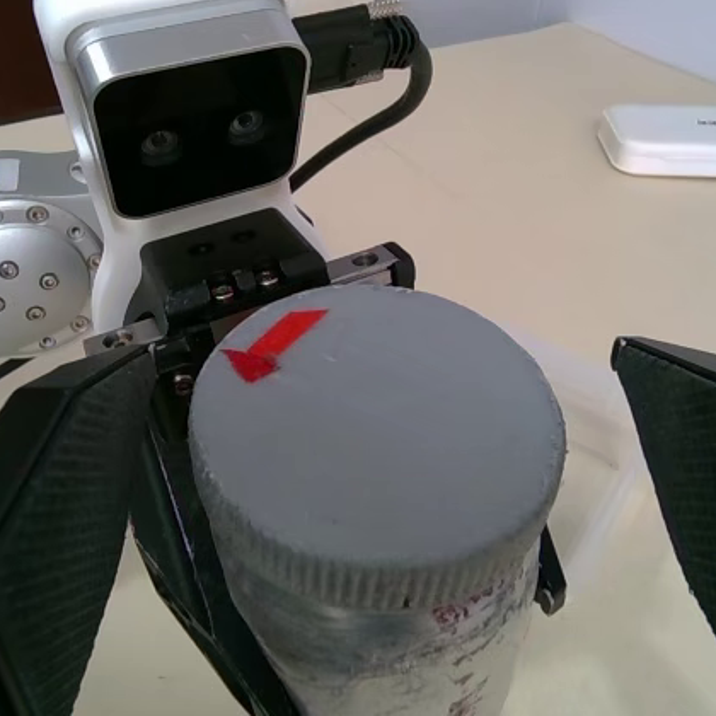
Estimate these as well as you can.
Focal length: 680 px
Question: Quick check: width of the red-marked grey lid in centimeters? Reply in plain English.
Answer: roughly 4.7cm

